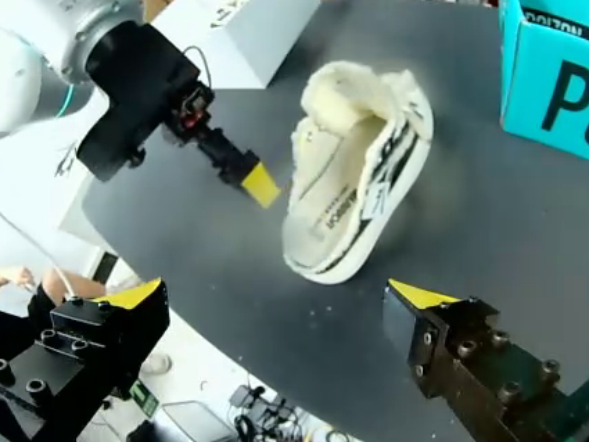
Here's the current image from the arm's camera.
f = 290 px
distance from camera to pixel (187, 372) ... 1.129 m
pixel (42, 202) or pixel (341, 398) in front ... pixel (341, 398)
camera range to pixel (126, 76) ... 0.163 m
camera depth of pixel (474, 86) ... 0.311 m
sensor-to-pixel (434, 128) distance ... 0.318 m
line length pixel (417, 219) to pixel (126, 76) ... 0.296 m
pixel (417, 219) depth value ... 0.290 m
